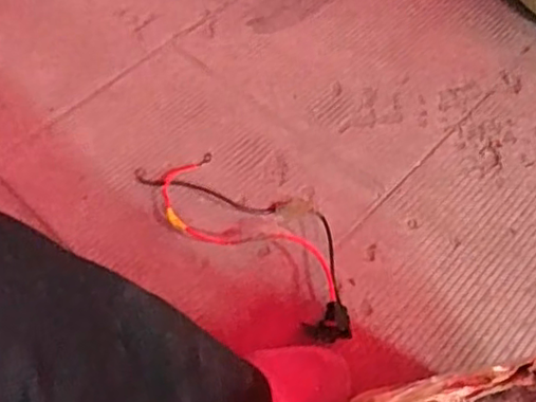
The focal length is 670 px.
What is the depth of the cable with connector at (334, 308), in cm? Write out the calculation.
Edge pixels: (136, 172), (346, 339)
Real size ≈ 29.2 cm
Apparent size = √((346 − 136)² + (339 − 172)²) = 268 px
Depth = focal length × real size ÷ apparent size = 670 × 29.2 ÷ 268 = 73.0 cm
